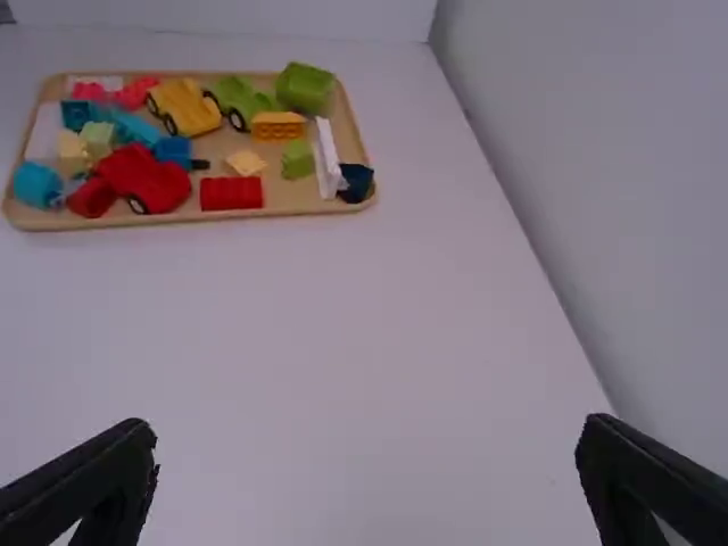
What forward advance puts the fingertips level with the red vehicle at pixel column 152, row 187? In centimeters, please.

about 37.0 cm

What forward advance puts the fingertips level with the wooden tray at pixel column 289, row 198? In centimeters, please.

about 41.9 cm

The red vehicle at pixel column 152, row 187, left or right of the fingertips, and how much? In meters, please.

left by 0.216 m

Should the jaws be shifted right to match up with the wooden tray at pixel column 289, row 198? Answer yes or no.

no

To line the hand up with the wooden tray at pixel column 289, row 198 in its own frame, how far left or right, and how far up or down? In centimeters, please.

left by 8.8 cm, down by 6.5 cm

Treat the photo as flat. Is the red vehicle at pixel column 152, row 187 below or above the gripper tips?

above

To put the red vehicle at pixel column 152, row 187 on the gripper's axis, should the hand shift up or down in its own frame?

down

